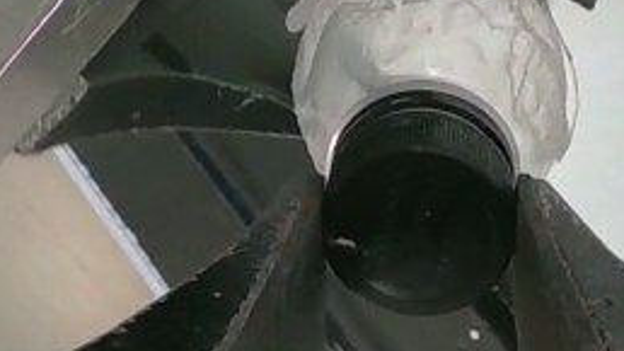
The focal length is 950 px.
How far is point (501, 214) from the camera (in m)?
0.12
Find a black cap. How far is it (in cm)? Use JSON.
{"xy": [422, 180], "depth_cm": 14.0}
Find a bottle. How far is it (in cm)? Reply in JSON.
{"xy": [436, 95], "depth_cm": 16.0}
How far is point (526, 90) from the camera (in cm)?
18.1
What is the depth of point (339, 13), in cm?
18.8
